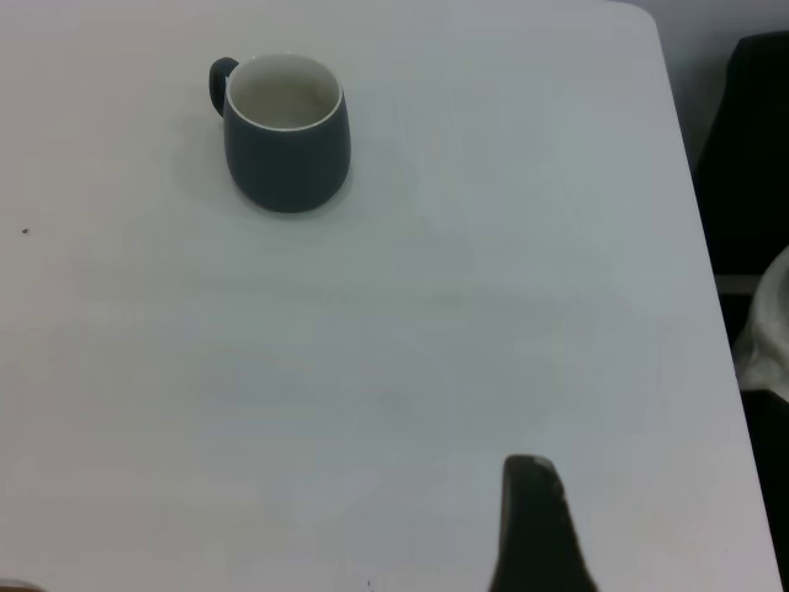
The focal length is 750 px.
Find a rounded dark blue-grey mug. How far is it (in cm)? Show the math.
Location: (287, 137)
Endpoints: (271, 56), (297, 213)
Span in the image = √((297 - 271)² + (213 - 56)²) = 159 px
Physical span ≈ 11.6 cm
Depth = focal length · physical span / span in the image = 750 · 11.6 / 159 = 54.7 cm
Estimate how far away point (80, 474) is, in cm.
46.5
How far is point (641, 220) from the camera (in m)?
0.595
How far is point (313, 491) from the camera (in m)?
0.470
